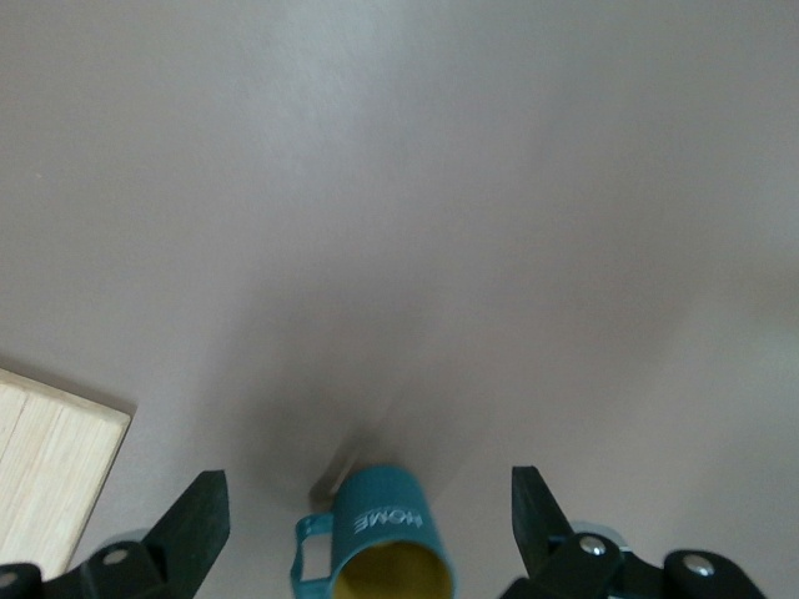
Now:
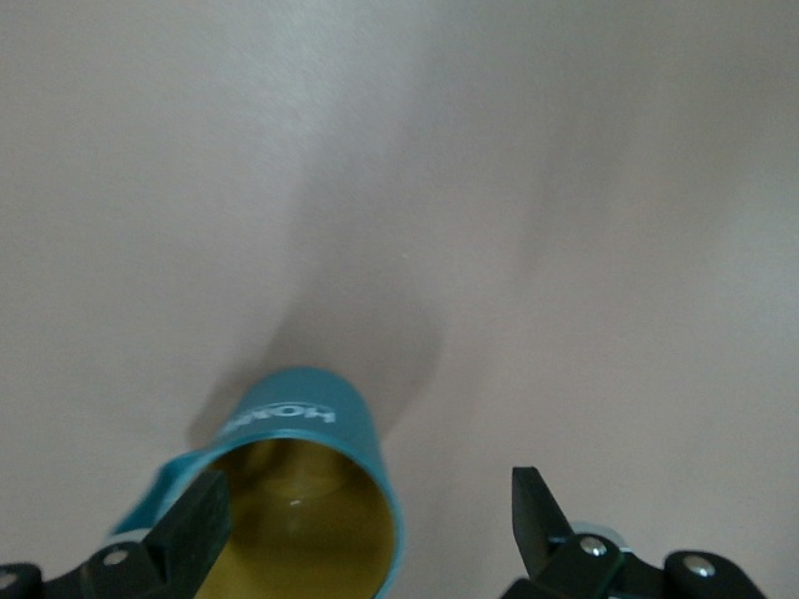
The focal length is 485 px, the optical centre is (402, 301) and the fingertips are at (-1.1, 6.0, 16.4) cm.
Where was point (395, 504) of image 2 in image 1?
[450, 562]
